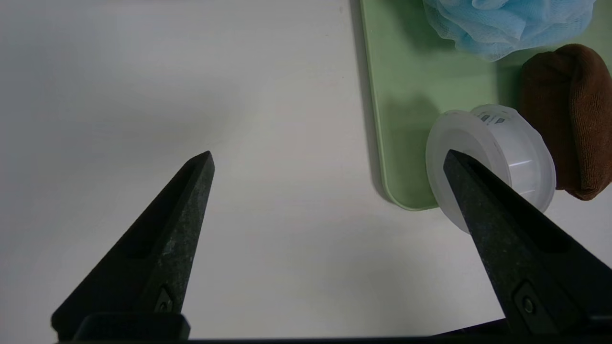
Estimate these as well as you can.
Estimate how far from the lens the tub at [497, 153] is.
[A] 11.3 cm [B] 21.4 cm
B
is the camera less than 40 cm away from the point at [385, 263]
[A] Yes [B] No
A
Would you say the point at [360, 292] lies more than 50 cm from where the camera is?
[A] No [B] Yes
A
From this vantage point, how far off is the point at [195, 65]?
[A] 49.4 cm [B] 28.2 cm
B
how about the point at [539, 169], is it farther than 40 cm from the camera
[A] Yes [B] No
B
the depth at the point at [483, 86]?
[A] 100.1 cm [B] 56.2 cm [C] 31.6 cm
C
